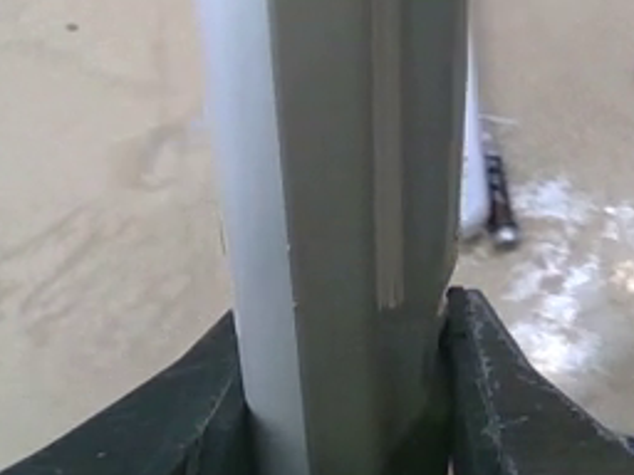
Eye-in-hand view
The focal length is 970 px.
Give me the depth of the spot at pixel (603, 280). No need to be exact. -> 34 cm
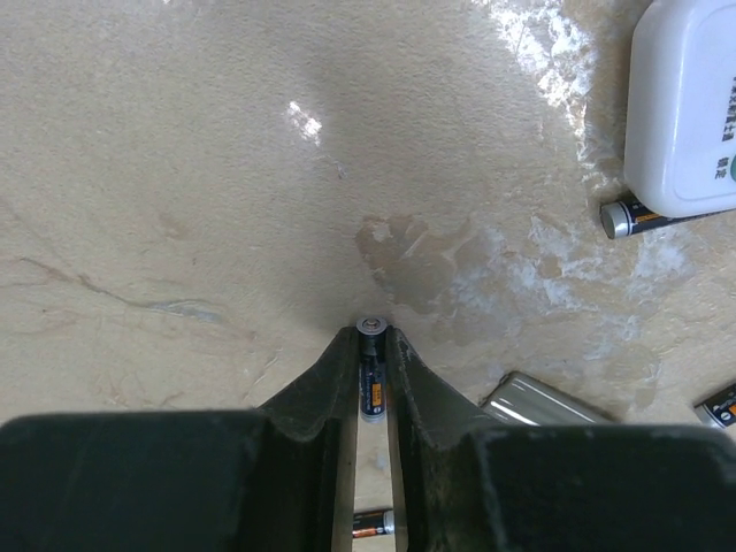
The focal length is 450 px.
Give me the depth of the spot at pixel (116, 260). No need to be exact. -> 14 cm
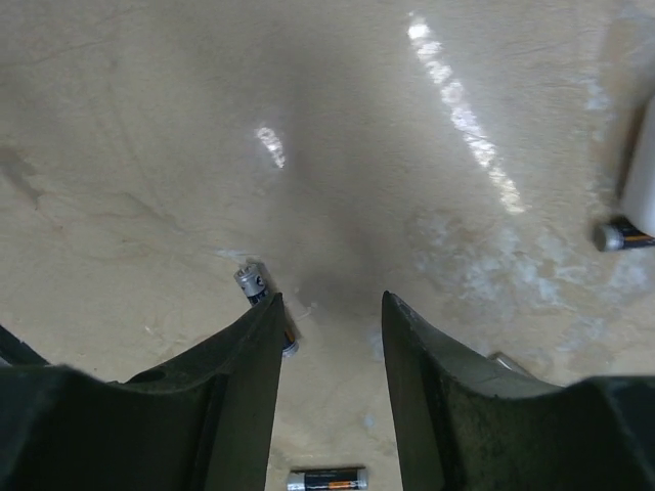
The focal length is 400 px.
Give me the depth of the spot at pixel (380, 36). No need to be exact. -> 12 cm
